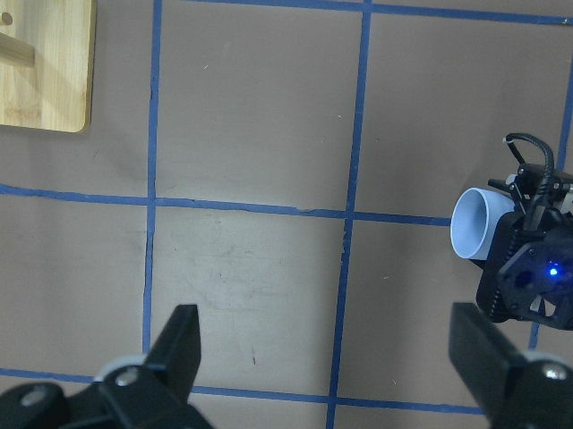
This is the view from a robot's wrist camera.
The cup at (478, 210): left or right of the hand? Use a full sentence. Relative to the end effector, the cup at (478, 210) falls on the right.
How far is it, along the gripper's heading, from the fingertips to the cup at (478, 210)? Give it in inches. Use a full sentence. In the pointing direction, the distance still to close between the jaws and the cup at (478, 210) is 12.5in.
